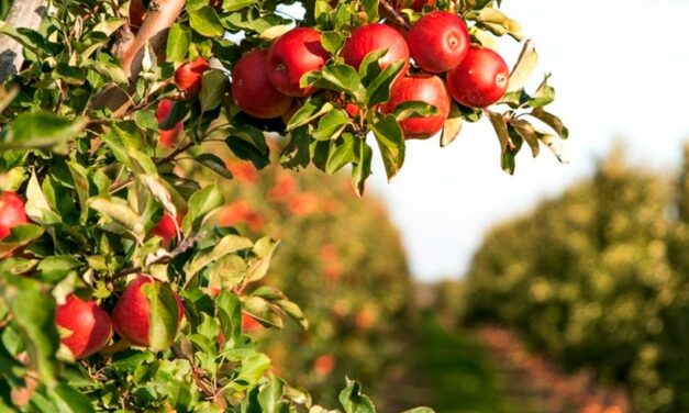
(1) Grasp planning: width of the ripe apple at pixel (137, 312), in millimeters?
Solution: Around 73 mm.
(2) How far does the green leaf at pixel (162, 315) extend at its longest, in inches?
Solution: Around 2.9 in.
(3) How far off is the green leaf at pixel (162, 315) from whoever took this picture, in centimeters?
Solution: Around 157.7 cm.
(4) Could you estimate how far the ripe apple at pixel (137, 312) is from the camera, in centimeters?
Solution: Around 159.8 cm.
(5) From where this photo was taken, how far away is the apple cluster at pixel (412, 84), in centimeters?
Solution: Around 173.6 cm.
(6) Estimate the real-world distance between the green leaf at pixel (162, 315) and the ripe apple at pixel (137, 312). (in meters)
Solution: Around 0.036 m.
